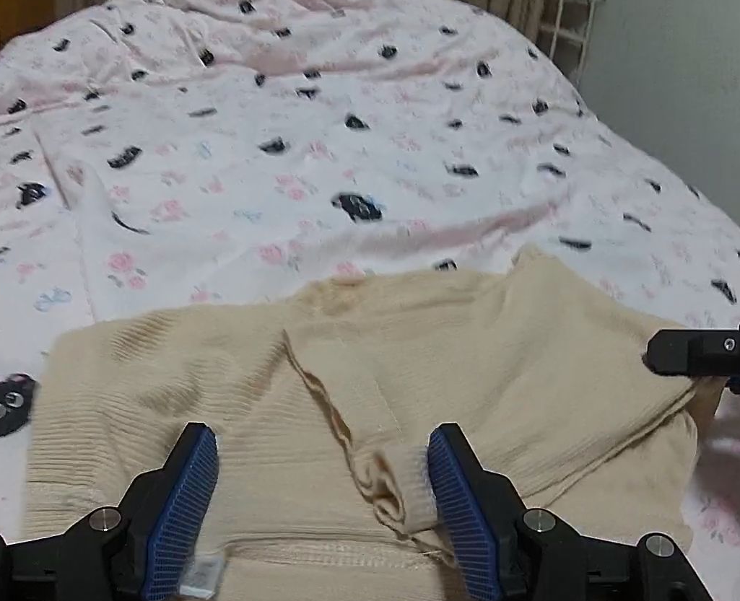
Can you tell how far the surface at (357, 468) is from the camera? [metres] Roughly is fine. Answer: 0.12 metres.
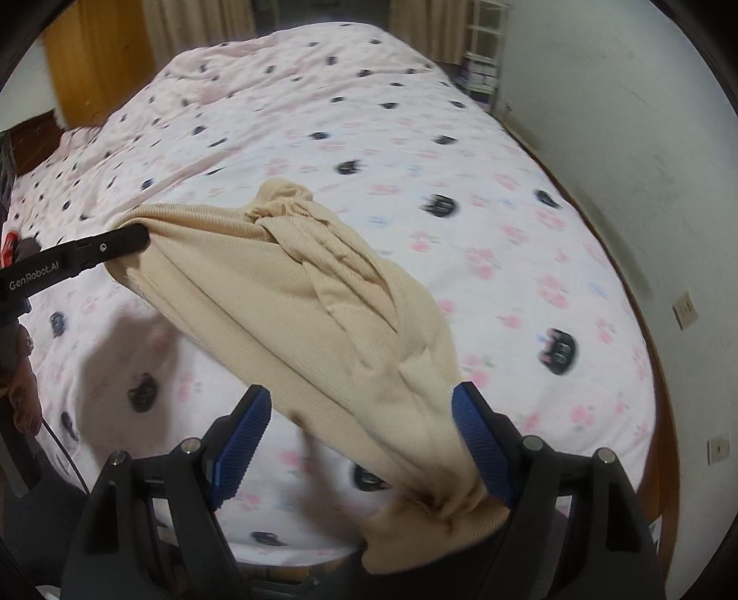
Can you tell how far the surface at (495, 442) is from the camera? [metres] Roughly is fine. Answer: 0.07 metres.
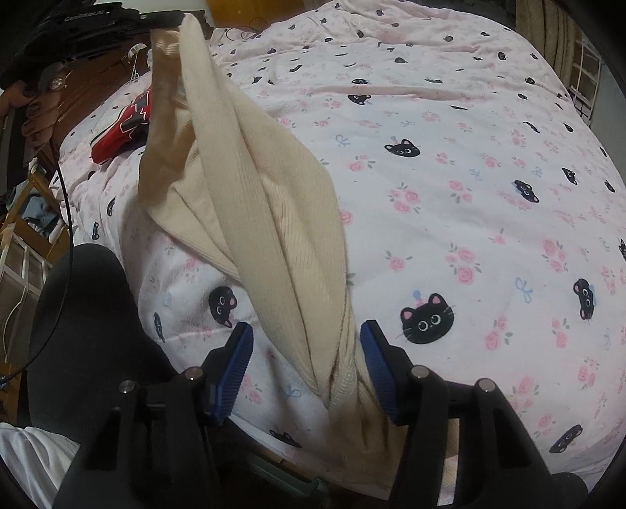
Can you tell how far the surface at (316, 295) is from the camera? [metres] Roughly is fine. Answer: 0.13 metres.
